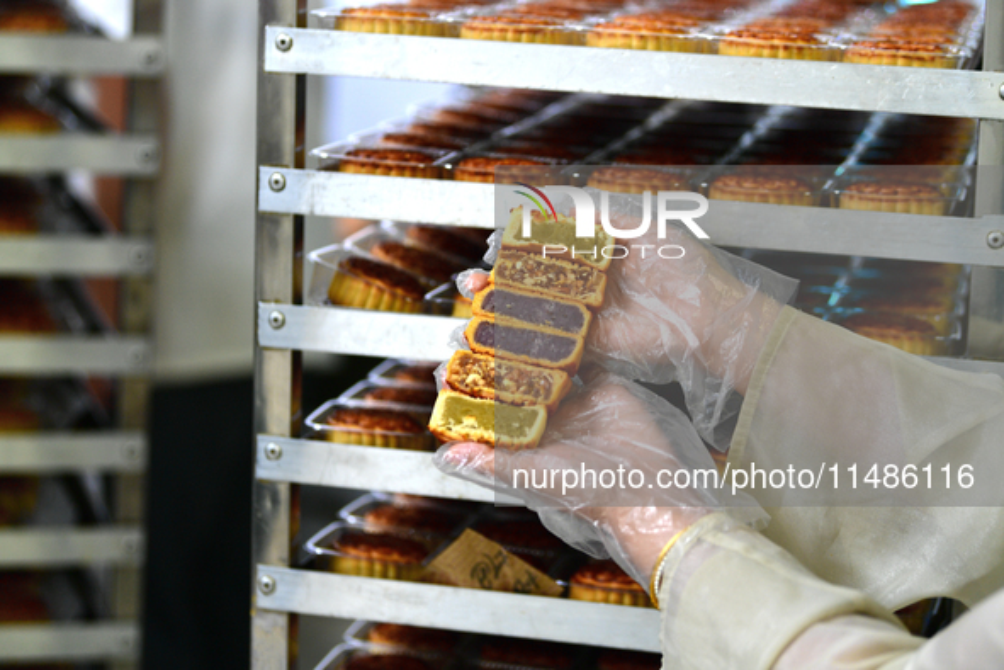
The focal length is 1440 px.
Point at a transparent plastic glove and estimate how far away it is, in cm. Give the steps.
Pixel: (609, 473)
Opposite edges: (439, 453), (758, 507)
Span in pixels = √((758 - 439)² + (507 - 453)²) = 324 px
Actual span ≈ 16.8 cm
Distance = focal length × actual span / span in pixels = 1440 × 16.8 / 324 = 74.7 cm
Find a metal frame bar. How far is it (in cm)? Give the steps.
Pixel: (459, 609)
Opposite edges: (259, 575), (656, 630)
Span in pixels = √((656 - 259)² + (630 - 575)²) = 401 px
Actual span ≈ 24.9 cm
Distance = focal length × actual span / span in pixels = 1440 × 24.9 / 401 = 89.4 cm
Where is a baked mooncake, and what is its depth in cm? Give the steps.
Pixel: (505, 380)
Opposite edges: (447, 369), (568, 390)
Span in pixels = √((568 - 447)² + (390 - 369)²) = 123 px
Actual span ≈ 6.4 cm
Distance = focal length × actual span / span in pixels = 1440 × 6.4 / 123 = 74.9 cm
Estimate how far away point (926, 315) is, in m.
0.911
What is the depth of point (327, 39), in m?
0.864
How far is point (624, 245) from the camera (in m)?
0.772
